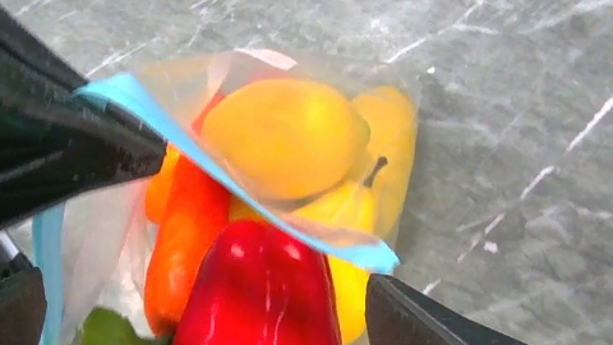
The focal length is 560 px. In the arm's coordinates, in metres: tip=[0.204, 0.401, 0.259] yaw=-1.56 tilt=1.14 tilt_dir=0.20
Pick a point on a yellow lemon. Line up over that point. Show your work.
Yellow lemon: at (286, 129)
Spot straight below the gripper: (282, 304)
Gap right in the picture ≈ -0.009 m
Gap up in the picture ≈ 0.089 m
Picture right, in the arm's axes = (cos(yaw), sin(yaw)) = (cos(-1.56), sin(-1.56)) = (0.011, -1.000)
Picture up, in the arm's axes = (-sin(yaw), cos(yaw)) = (1.000, 0.011)
Move = gap right × picture right + gap up × picture up = -0.009 × (0.011, -1.000) + 0.089 × (1.000, 0.011) = (0.089, 0.010) m
Goal = tip + move = (0.204, 0.401) + (0.089, 0.010) = (0.293, 0.411) m
Distance to move = √(0.089² + 0.010²) = 0.090 m
Lined up already (within 0.02 m)? 0.090 ≥ 0.02, so no
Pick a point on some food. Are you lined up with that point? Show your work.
Food: at (256, 340)
Spot straight below the gripper: (282, 304)
Gap right in the picture ≈ -0.009 m
Gap up in the picture ≈ -0.014 m
Picture right, in the arm's axes = (cos(yaw), sin(yaw)) = (cos(-1.56), sin(-1.56)) = (0.011, -1.000)
Picture up, in the arm's axes = (-sin(yaw), cos(yaw)) = (1.000, 0.011)
Move = gap right × picture right + gap up × picture up = -0.009 × (0.011, -1.000) + (-0.014) × (1.000, 0.011) = (-0.014, 0.009) m
Goal = tip + move = (0.204, 0.401) + (-0.014, 0.009) = (0.190, 0.410) m
Distance to move = √((-0.014)² + 0.009²) = 0.017 m
Lined up (within 0.02 m)? 0.017 < 0.02, so yes
